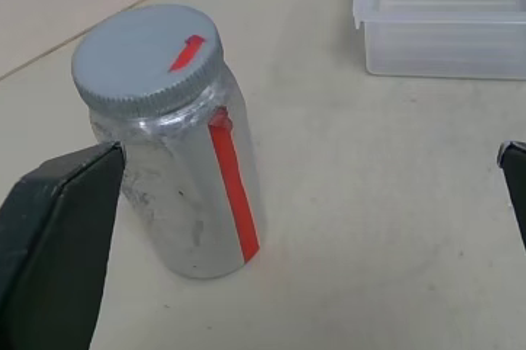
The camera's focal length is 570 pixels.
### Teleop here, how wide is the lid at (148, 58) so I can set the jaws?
Around 4.7 centimetres

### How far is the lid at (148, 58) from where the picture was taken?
Around 17.7 centimetres

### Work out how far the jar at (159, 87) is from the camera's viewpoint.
Around 17.2 centimetres

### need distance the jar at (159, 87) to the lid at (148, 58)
Around 1.2 centimetres

